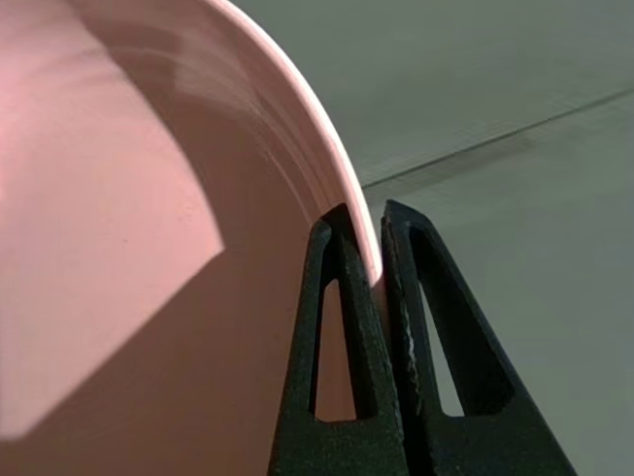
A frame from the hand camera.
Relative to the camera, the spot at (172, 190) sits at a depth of 18.3 centimetres.
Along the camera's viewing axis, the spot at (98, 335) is 19.0 centimetres out.
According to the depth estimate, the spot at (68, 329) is 19.4 centimetres from the camera.
